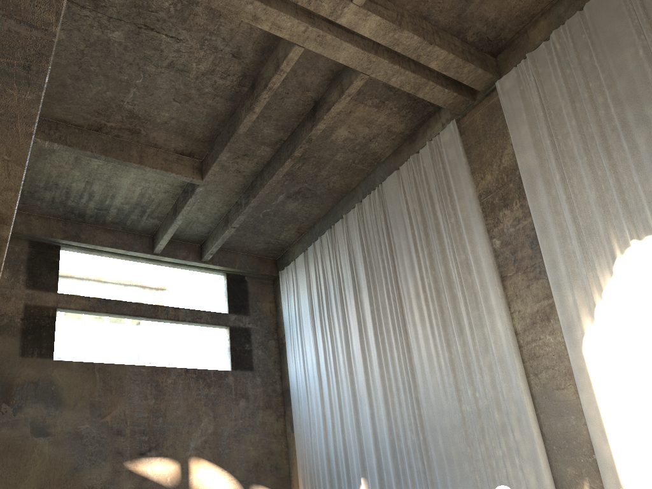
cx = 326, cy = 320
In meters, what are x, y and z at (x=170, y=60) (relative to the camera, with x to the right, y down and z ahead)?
(-2.86, -4.77, 10.29)

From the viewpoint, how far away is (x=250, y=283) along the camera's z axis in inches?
692

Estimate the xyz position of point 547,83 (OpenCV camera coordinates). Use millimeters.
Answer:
(3885, -4151, 9798)

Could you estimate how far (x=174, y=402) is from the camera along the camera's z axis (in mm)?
14866

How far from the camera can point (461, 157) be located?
37.3 ft

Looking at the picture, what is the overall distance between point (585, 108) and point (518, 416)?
519 centimetres

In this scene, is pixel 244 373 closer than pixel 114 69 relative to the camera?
No

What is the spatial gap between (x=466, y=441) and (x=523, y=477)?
1.26 meters

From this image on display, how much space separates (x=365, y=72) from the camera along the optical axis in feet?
34.0

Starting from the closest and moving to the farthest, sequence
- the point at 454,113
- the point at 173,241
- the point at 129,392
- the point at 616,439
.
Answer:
the point at 616,439 < the point at 454,113 < the point at 129,392 < the point at 173,241

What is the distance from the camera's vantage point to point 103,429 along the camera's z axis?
1365cm

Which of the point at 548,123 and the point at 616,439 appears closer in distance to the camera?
the point at 616,439

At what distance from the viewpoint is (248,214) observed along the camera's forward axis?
1441cm

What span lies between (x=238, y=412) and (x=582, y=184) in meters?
10.6

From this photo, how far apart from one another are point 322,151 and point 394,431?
668 cm

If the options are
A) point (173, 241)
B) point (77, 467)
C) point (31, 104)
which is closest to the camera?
point (31, 104)

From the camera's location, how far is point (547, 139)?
9638mm

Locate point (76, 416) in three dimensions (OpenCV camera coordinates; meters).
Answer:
(-5.98, 2.32, 13.42)

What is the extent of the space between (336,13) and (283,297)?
30.2 feet

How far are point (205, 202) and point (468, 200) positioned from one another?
23.0 feet

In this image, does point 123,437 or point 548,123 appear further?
point 123,437

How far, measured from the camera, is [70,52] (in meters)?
9.88

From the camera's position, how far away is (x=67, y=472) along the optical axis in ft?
42.3
